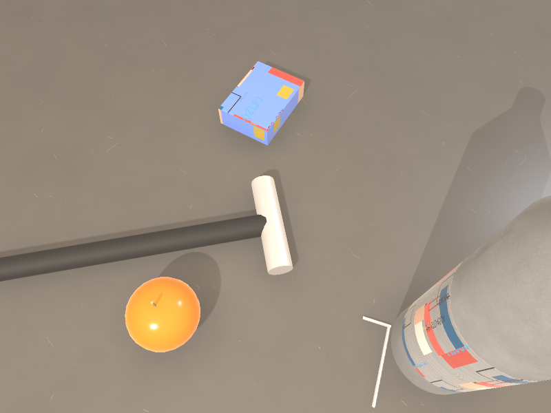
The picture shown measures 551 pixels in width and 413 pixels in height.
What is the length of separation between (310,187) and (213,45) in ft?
0.904

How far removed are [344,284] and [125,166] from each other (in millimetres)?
298

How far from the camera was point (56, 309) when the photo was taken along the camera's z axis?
423 millimetres

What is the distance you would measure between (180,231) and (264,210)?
9.3 centimetres

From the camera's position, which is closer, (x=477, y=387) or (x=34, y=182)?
(x=477, y=387)

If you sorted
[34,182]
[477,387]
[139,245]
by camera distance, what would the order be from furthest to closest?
[34,182] → [139,245] → [477,387]

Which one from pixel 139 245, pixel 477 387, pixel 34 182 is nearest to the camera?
pixel 477 387

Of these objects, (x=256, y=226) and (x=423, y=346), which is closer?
(x=423, y=346)

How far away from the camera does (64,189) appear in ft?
1.603

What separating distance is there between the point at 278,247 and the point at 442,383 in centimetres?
19.1

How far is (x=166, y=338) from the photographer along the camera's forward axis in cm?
36.0

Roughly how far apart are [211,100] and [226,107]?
2.21 inches

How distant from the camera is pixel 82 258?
42.4cm

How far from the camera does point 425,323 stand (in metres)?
0.314

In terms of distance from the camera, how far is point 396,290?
433 mm

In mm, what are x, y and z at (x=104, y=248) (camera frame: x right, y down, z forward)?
(-178, 44, 427)

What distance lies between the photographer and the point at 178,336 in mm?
365

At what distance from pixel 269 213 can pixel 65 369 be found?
0.253 metres

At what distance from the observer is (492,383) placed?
0.921ft

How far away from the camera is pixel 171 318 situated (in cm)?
36.0

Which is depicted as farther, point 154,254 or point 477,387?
point 154,254

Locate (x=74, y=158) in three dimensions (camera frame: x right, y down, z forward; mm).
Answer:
(-250, -60, 509)

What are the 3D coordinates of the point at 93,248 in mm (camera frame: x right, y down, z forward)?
(-190, 44, 426)
